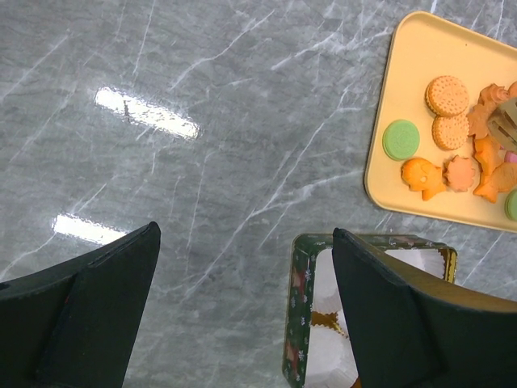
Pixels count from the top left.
To move the orange cookie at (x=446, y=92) off the picture by the shortest route, should it be slid right or left?
a. right
b. left
Answer: a.
If the orange cookie were moved across to the opposite side of the gripper, which way would it go in the image, left or right?
a. left
b. right
Answer: a.
